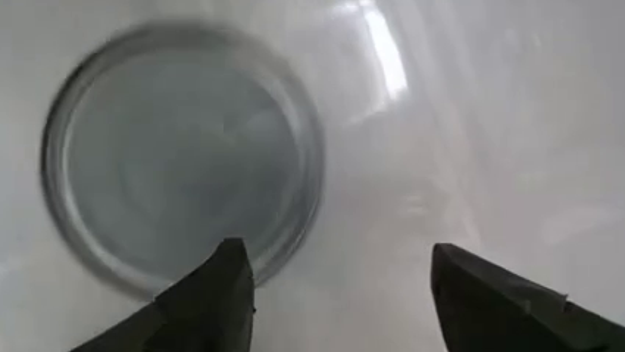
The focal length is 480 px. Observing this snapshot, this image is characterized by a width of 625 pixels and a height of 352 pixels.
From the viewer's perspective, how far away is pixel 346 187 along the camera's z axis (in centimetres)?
17.7

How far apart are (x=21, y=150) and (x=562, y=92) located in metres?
0.201

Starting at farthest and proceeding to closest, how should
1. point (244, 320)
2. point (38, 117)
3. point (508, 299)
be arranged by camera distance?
point (38, 117) > point (244, 320) > point (508, 299)

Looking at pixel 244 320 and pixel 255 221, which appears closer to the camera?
pixel 244 320

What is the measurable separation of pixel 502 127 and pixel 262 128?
88 mm

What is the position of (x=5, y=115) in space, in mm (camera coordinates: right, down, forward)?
(-113, -22, 172)

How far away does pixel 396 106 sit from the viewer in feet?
0.579

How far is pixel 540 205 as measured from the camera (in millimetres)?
180

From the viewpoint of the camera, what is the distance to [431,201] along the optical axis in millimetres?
178

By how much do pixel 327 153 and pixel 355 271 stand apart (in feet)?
0.148

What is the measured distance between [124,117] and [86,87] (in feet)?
0.058

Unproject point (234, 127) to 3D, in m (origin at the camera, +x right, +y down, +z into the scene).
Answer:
(-0.029, -0.018, 0.175)

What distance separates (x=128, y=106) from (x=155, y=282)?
0.065 metres

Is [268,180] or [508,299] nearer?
[508,299]

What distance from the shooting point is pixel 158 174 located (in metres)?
0.175

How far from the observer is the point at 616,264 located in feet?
0.596

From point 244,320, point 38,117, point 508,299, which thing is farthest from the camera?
point 38,117

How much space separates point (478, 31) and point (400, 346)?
120mm

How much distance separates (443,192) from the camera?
7.02 inches

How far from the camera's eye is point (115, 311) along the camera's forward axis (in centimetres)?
17.6

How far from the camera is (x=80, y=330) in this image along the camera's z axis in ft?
0.578

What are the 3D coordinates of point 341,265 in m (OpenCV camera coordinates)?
(0.011, 0.033, 0.178)
